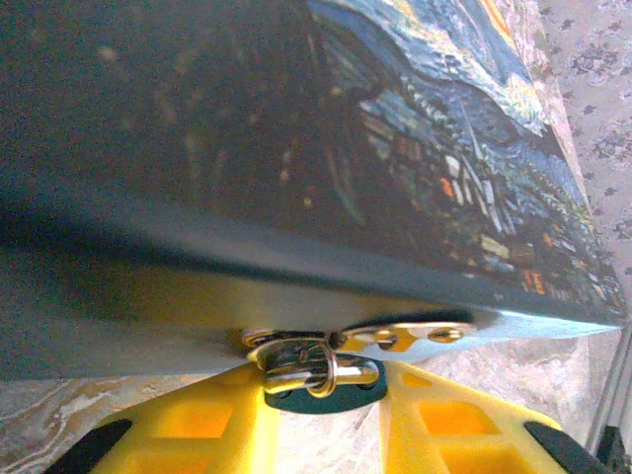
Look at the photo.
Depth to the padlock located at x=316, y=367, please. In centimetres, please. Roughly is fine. Approx. 7 centimetres
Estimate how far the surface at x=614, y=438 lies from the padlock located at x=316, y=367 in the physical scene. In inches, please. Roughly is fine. Approx. 19 inches
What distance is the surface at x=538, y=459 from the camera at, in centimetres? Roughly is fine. Approx. 5 centimetres
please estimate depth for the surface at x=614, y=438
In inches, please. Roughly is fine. Approx. 16 inches
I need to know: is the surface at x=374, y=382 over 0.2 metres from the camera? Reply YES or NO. NO
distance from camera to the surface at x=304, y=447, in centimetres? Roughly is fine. Approx. 15 centimetres
